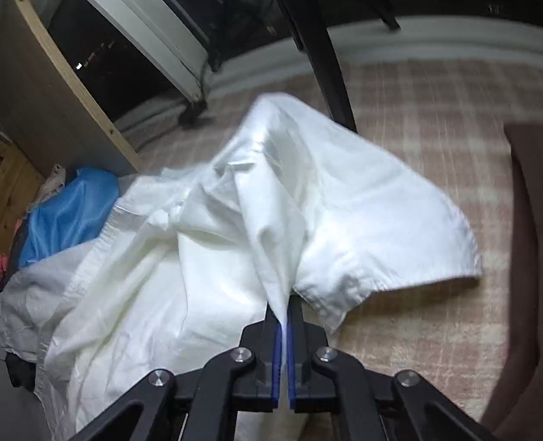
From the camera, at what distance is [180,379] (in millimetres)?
72

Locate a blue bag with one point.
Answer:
(68, 213)

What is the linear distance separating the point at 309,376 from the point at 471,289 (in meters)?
0.111

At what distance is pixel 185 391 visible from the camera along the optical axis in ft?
0.218

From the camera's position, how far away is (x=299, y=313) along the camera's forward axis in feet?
0.345

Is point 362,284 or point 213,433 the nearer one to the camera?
point 213,433

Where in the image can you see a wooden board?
[54,87]

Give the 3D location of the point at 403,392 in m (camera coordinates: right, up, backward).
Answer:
(0.038, -0.049, -0.057)

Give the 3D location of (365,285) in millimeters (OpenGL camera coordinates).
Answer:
(45, -31, -118)

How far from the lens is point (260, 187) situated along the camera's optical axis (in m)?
0.128

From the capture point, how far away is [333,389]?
0.067 m

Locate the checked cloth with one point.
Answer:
[434, 108]

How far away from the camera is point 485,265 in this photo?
11.5 cm

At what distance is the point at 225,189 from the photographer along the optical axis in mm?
147

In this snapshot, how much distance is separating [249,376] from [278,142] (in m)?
0.116

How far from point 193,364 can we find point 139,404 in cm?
9.5

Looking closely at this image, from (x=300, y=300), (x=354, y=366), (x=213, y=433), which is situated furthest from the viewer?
(x=300, y=300)

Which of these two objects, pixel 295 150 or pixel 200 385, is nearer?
pixel 200 385

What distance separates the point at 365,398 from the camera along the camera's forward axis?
2.25 inches
